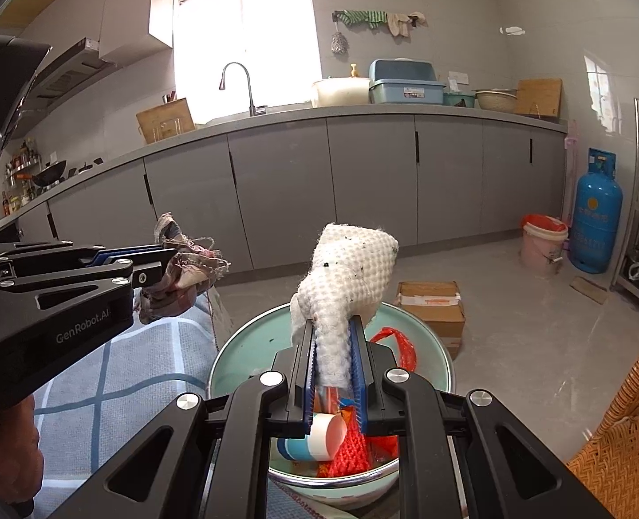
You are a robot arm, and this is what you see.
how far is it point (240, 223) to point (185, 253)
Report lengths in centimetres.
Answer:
Roughly 109.3 cm.
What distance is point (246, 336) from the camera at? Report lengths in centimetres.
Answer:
It's 28.0 cm away.
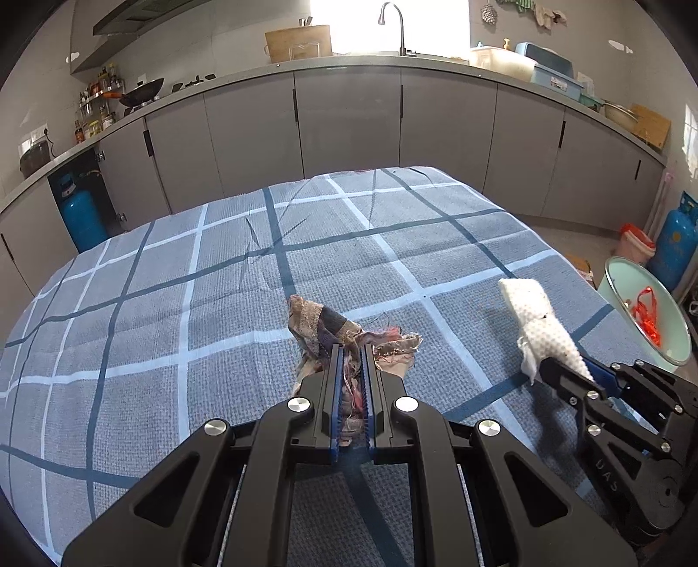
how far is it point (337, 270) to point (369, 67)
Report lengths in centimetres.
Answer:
Roughly 99.2 cm.
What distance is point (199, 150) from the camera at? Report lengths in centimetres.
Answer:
It's 101.1 cm away.
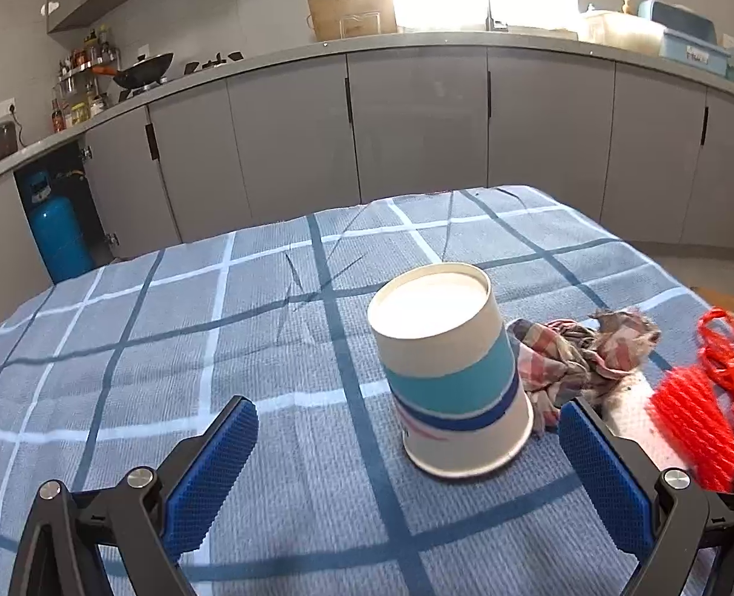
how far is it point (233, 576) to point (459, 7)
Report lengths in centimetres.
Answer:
Roughly 177.8 cm.
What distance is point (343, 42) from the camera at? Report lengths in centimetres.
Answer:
It's 93.1 cm away.
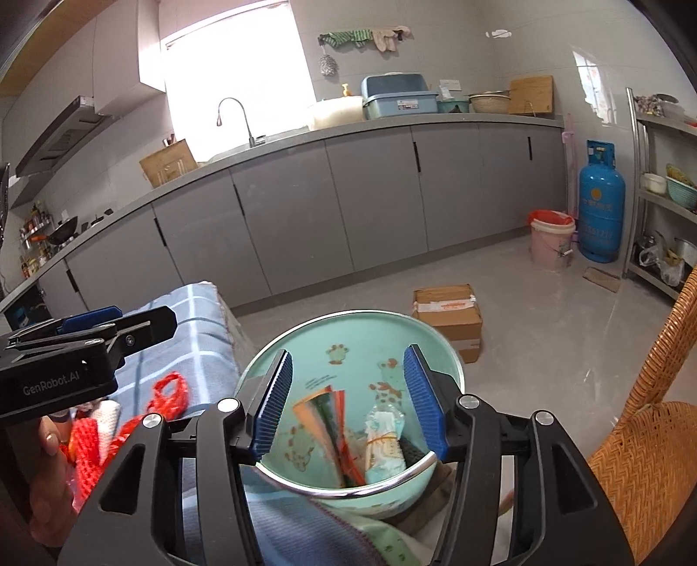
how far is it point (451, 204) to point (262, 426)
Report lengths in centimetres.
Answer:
Roughly 139.0 cm.
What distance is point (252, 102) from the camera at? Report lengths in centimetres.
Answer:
It's 130.3 cm away.
